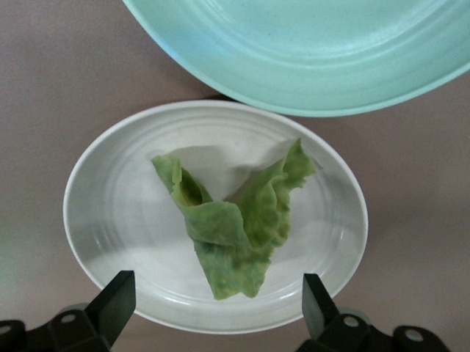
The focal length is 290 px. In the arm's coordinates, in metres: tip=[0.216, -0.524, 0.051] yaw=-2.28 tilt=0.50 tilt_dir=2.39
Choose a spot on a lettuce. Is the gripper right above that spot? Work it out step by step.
Lettuce: at (235, 228)
Going straight down, the gripper lands at: (221, 263)
Error right in the picture ≈ 0.010 m
Error up in the picture ≈ 0.040 m
Picture right, in the arm's axes = (cos(yaw), sin(yaw)) = (cos(-2.28), sin(-2.28)) = (-0.651, -0.759)
Picture up, in the arm's axes = (-sin(yaw), cos(yaw)) = (0.759, -0.651)
Move = error right · picture right + error up · picture up = 0.010 · (-0.651, -0.759) + 0.040 · (0.759, -0.651) = (0.024, -0.034) m
Goal = tip + move = (0.216, -0.524) + (0.024, -0.034) = (0.240, -0.558) m
Length of the move = √(0.024² + (-0.034)²) = 0.042 m
Lined up (within 0.02 m)? 0.042 ≥ 0.02, so no
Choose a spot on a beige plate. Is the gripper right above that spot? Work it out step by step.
Beige plate: at (111, 199)
Going straight down, the gripper lands at: (221, 263)
Error right in the picture ≈ -0.074 m
Error up in the picture ≈ 0.028 m
Picture right, in the arm's axes = (cos(yaw), sin(yaw)) = (cos(-2.28), sin(-2.28)) = (-0.651, -0.759)
Picture up, in the arm's axes = (-sin(yaw), cos(yaw)) = (0.759, -0.651)
Move = error right · picture right + error up · picture up = -0.074 · (-0.651, -0.759) + 0.028 · (0.759, -0.651) = (0.069, 0.038) m
Goal = tip + move = (0.216, -0.524) + (0.069, 0.038) = (0.285, -0.486) m
Length of the move = √(0.069² + 0.038²) = 0.079 m
Lined up (within 0.02 m)? 0.079 ≥ 0.02, so no
